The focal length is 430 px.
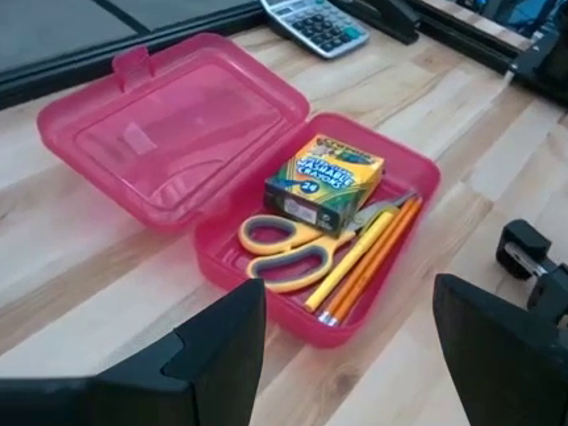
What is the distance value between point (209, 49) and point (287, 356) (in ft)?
1.031

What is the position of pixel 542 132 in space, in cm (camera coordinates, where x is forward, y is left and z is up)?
(54.9, -34.7, 10.9)

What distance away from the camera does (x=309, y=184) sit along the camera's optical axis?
1.180 ft

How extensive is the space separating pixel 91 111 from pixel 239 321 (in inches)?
12.83

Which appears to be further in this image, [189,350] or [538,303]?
[538,303]

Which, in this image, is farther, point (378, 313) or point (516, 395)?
point (378, 313)

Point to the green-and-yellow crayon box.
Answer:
(326, 178)

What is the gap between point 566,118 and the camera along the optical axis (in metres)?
0.585

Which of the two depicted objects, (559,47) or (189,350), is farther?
(559,47)

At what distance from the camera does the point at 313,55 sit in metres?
0.588

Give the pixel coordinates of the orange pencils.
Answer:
(376, 260)

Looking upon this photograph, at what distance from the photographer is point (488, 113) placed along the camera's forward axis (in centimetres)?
55.9

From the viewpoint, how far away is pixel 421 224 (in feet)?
1.314

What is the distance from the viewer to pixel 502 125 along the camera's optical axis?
1.785ft

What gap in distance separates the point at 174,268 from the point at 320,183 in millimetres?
137

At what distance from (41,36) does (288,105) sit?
2.221 meters

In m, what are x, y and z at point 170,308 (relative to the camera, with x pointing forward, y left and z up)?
(0.306, 0.080, -0.068)

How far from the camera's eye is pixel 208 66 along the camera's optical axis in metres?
0.433

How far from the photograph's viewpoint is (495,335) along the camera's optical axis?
7.3 centimetres

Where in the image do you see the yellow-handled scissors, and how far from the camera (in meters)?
(285,249), 0.348 meters
